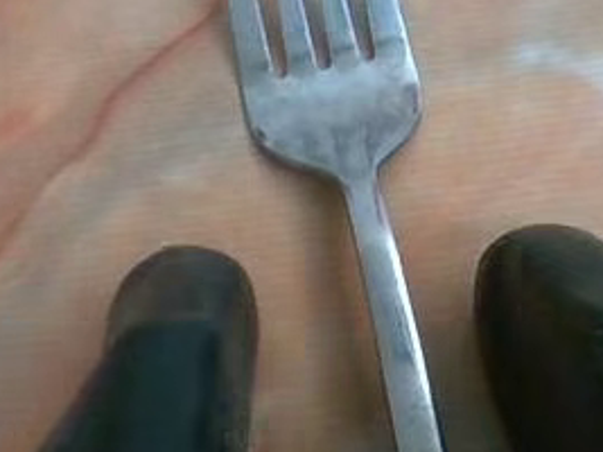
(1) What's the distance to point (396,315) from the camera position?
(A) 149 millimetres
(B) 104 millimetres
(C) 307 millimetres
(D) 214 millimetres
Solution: (B)
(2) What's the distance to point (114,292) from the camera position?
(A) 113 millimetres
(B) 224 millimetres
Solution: (A)
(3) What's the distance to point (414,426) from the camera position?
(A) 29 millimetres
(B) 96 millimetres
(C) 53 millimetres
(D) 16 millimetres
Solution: (B)
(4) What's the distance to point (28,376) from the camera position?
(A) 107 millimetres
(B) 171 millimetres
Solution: (A)
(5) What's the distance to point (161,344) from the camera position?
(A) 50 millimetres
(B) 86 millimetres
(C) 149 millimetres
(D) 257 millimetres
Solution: (B)
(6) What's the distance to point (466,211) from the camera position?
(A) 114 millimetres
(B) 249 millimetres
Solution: (A)
